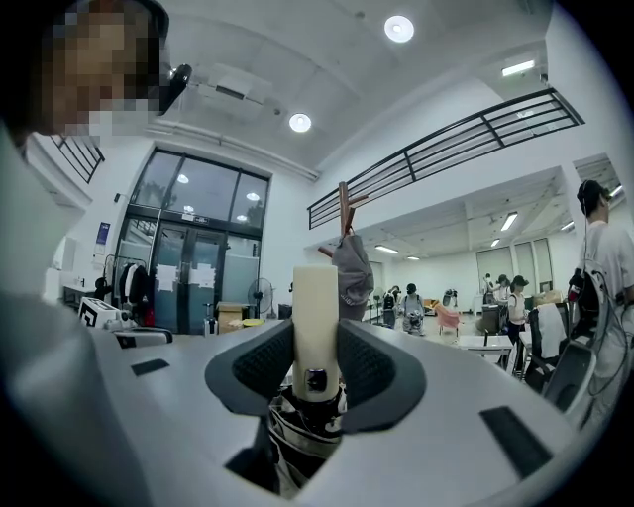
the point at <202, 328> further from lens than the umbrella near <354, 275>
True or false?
True
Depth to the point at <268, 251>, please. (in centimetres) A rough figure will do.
363 centimetres
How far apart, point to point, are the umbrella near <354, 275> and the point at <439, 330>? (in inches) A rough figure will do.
204 inches
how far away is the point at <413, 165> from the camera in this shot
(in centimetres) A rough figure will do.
207 centimetres
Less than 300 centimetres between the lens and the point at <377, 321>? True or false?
False
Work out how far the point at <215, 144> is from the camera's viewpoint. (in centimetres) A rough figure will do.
299 centimetres
